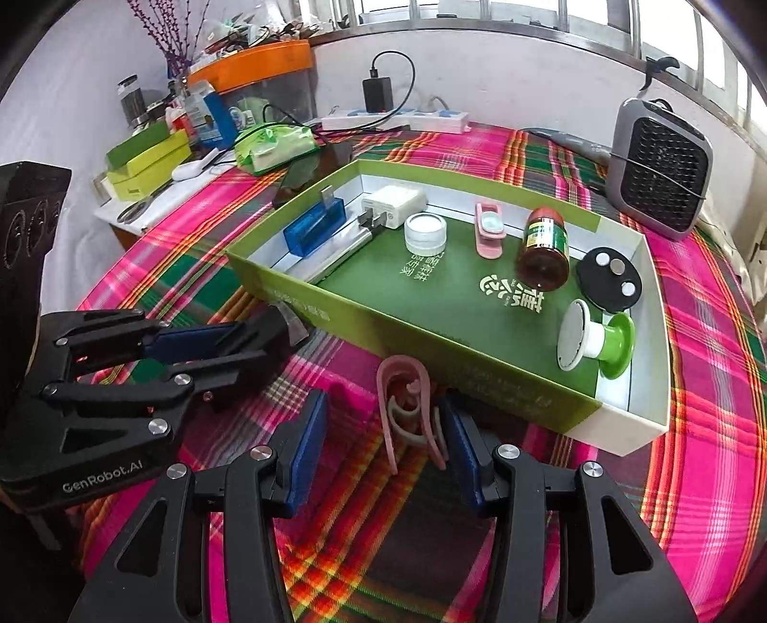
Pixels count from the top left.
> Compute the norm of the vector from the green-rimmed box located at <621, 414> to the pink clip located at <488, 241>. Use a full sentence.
The pink clip located at <488, 241> lies at a distance from the green-rimmed box located at <621, 414> of about 0.131 metres.
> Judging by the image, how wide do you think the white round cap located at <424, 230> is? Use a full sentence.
The white round cap located at <424, 230> measures 0.027 metres across.
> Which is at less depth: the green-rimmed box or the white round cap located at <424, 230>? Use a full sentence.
Weighing the green-rimmed box against the white round cap located at <424, 230> for camera distance, the nearer is the green-rimmed box.
